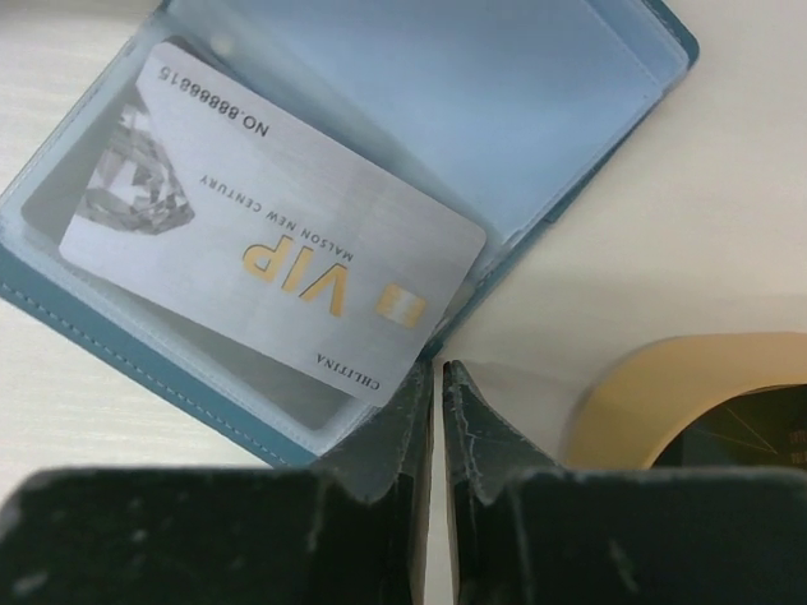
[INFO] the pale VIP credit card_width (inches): 2.1
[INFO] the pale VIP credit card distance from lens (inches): 5.0
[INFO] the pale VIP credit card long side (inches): 3.3
